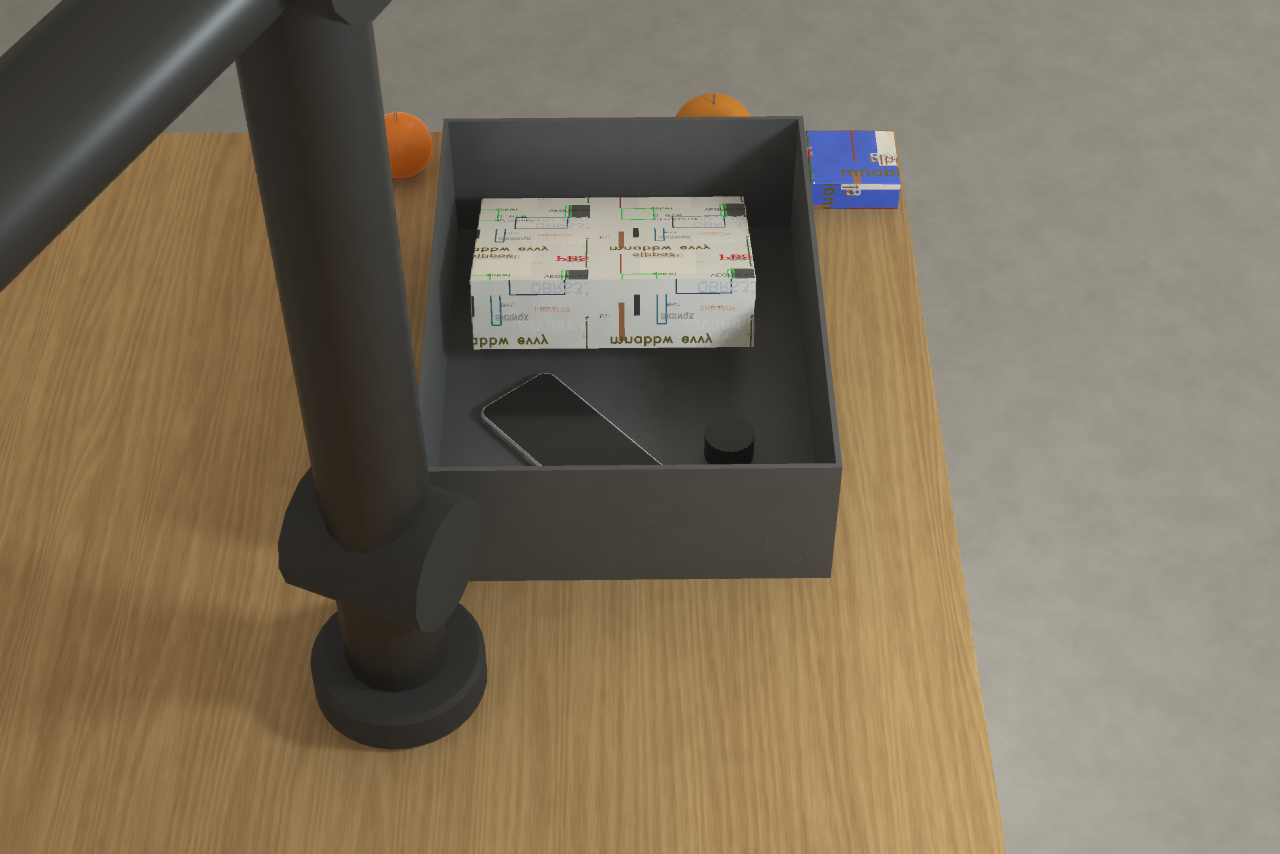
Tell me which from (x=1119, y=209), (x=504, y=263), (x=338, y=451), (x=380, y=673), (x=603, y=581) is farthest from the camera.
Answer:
(x=1119, y=209)

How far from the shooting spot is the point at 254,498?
151.0cm

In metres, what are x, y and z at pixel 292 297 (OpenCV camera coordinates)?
(-0.192, -0.072, 1.088)

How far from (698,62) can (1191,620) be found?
132.7cm

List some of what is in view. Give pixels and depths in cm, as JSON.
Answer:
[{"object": "cap", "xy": [729, 441], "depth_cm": 151.6}, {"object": "phone", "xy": [559, 427], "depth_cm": 154.7}]

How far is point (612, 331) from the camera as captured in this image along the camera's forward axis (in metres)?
1.546

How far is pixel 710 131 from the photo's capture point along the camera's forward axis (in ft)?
5.418

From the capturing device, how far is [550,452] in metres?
1.528

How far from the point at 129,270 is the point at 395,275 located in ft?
2.201

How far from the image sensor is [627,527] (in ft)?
4.632

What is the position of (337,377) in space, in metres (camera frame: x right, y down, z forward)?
(-0.172, -0.028, 1.121)

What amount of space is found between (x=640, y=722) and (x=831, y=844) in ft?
0.522

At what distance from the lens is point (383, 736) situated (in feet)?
4.380

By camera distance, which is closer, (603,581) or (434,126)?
(603,581)

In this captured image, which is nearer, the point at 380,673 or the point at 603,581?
the point at 380,673

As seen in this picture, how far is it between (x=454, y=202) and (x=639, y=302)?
0.245 meters

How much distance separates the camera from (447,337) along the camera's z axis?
161.5 centimetres

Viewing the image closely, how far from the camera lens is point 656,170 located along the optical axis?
1.681m
